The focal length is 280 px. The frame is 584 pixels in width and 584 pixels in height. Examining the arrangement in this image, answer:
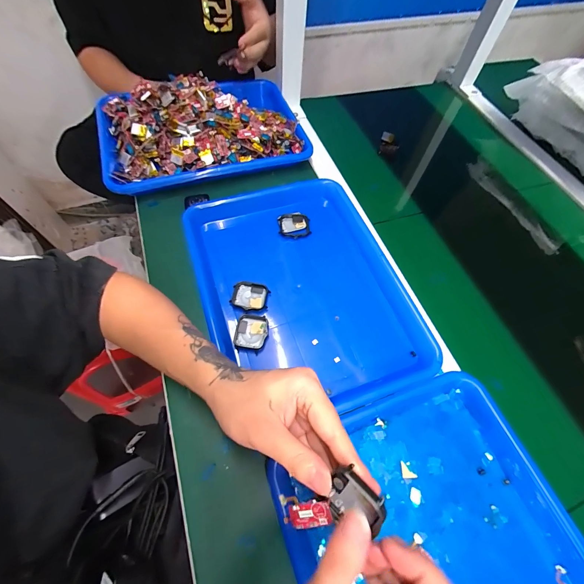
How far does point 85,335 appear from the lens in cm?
31.6

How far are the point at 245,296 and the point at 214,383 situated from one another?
16.0cm

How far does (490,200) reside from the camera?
4.443 feet

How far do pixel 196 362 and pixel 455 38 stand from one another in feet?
5.147

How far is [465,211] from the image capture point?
4.782ft

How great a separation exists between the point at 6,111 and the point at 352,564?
4.521ft

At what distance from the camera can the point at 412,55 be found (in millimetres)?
1165

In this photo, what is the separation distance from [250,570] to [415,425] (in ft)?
0.690

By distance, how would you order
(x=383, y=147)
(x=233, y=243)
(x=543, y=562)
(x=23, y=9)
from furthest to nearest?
(x=23, y=9) > (x=383, y=147) > (x=233, y=243) > (x=543, y=562)

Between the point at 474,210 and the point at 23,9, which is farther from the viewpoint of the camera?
the point at 474,210

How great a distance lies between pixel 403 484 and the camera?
277mm

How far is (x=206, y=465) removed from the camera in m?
0.284

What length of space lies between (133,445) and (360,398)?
316mm

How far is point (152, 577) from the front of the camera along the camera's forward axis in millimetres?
285

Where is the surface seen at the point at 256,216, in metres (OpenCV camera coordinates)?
(-0.055, -0.117, 0.447)

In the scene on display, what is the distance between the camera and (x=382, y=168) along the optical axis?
0.779 meters

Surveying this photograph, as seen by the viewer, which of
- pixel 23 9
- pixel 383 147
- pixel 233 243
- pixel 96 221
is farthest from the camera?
pixel 96 221

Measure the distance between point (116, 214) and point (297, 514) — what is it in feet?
4.792

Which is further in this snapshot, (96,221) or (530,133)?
(96,221)

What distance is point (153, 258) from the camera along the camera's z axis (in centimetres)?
51.0

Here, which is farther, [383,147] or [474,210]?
[474,210]

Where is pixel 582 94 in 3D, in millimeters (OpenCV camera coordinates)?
(486, -329, 480)

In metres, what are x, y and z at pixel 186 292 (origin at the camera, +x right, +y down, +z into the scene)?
(-0.210, 0.003, 0.563)
